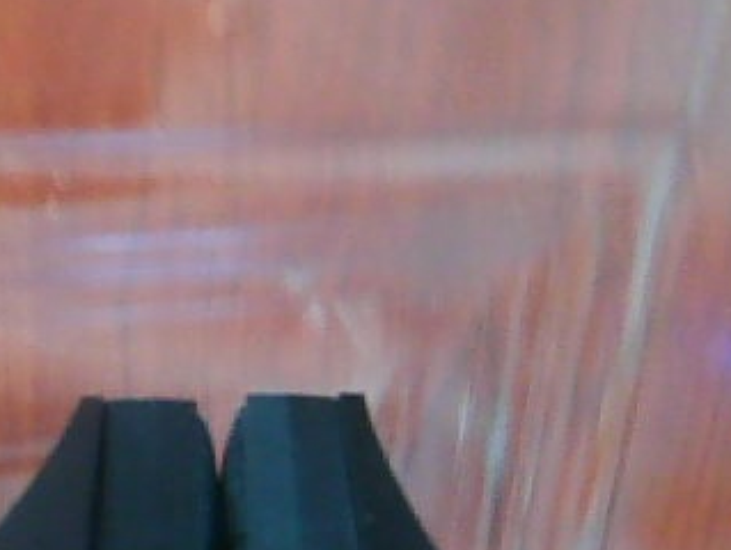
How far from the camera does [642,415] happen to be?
0.226 meters

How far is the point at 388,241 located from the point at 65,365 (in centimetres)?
5.7

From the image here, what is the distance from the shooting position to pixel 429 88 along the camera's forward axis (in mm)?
180

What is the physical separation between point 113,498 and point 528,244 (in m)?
0.119

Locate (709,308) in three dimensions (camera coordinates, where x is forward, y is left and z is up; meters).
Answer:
(0.220, -0.062, -0.006)

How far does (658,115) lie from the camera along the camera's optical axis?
0.645 feet

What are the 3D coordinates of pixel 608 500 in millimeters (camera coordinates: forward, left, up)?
(232, -46, -43)

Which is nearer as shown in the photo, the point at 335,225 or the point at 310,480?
the point at 310,480

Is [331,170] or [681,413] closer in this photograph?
[331,170]

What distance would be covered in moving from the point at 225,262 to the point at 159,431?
85 mm

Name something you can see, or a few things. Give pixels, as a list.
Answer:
- blurred door panel (90, 33)

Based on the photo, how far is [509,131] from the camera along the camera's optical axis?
187mm

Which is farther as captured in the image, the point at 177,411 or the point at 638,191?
the point at 638,191

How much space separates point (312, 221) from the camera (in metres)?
0.182

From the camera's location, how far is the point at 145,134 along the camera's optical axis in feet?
0.554

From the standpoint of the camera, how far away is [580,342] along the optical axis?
210mm

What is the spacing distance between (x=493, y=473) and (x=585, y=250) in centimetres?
4.7

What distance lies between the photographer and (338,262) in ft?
0.611
